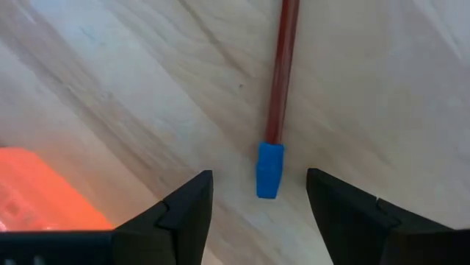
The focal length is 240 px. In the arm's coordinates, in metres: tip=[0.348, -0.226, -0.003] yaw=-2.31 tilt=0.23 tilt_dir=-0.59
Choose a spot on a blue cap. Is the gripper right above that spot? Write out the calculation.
Blue cap: pixel (268, 171)
Spot straight below the gripper: (258, 176)
Error right in the image ≈ 0.004 m
Error up in the image ≈ 0.003 m
Image right, in the arm's axes = (cos(yaw), sin(yaw)) = (cos(-2.31), sin(-2.31)) = (-0.674, -0.739)
Image up, in the arm's axes = (-sin(yaw), cos(yaw)) = (0.739, -0.674)
Move = error right × image right + error up × image up = 0.004 × (-0.674, -0.739) + 0.003 × (0.739, -0.674) = (0.000, -0.005) m
Goal = tip + move = (0.348, -0.226) + (0.000, -0.005) = (0.348, -0.231) m
Length of the move = √(0.000² + (-0.005)²) = 0.005 m
Lined up (within 0.02 m)? 0.005 < 0.02, so yes
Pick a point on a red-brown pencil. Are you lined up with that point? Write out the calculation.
Red-brown pencil: pixel (283, 73)
Spot straight below the gripper: (258, 176)
Error right in the image ≈ 0.010 m
Error up in the image ≈ 0.046 m
Image right, in the arm's axes = (cos(yaw), sin(yaw)) = (cos(-2.31), sin(-2.31)) = (-0.674, -0.739)
Image up, in the arm's axes = (-sin(yaw), cos(yaw)) = (0.739, -0.674)
Move = error right × image right + error up × image up = 0.010 × (-0.674, -0.739) + 0.046 × (0.739, -0.674) = (0.027, -0.038) m
Goal = tip + move = (0.348, -0.226) + (0.027, -0.038) = (0.375, -0.264) m
Length of the move = √(0.027² + (-0.038)²) = 0.047 m
Lined up (within 0.02 m)? 0.047 ≥ 0.02, so no
